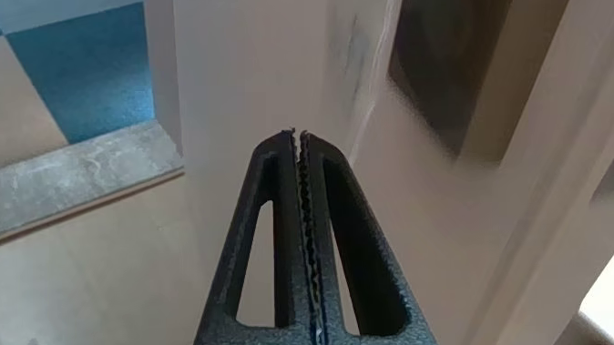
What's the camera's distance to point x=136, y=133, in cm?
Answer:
157.5 centimeters
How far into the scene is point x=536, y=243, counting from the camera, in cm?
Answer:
25.0 centimeters
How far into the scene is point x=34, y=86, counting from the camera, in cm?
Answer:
170.1 centimeters
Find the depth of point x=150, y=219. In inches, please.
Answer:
53.5 inches
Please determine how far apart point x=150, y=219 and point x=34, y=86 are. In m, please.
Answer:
0.683 meters
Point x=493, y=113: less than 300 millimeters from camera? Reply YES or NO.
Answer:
YES
